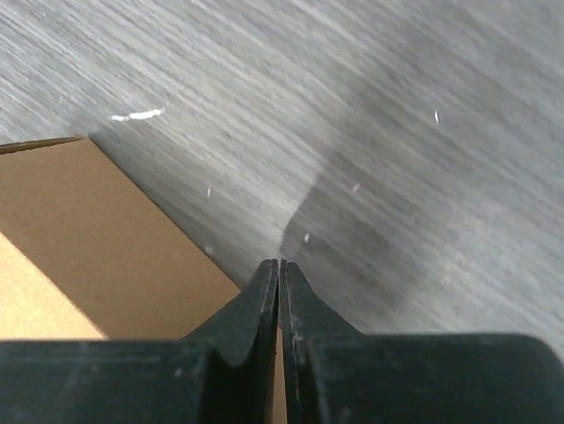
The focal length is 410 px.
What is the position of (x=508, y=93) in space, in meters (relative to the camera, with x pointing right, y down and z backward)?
(0.071, -0.037, -0.128)

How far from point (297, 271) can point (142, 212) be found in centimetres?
7.2

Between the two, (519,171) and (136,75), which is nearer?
(519,171)

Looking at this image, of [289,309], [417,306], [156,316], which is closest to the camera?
[289,309]

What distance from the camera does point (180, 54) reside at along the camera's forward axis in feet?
0.495

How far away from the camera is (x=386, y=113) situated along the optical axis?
0.454 feet

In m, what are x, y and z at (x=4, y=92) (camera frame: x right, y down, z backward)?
(-0.120, -0.052, -0.175)

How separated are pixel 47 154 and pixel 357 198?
113 mm

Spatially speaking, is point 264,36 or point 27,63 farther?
point 27,63

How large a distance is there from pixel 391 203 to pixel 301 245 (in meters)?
0.038

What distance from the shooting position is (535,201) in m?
0.134

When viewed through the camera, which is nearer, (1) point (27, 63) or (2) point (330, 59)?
(2) point (330, 59)

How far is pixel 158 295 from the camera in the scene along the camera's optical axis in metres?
0.140

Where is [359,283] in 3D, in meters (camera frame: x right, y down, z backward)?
(0.030, 0.028, -0.159)

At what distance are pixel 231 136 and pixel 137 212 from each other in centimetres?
4.8

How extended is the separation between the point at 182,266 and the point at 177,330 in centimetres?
2.9

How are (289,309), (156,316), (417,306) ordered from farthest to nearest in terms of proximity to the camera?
(417,306)
(156,316)
(289,309)

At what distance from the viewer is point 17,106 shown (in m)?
0.175

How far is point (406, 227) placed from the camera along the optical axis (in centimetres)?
14.8

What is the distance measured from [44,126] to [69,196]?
0.181 ft

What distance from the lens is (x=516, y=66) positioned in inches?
4.93

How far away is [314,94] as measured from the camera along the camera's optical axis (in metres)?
0.143

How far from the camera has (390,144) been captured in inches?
5.55
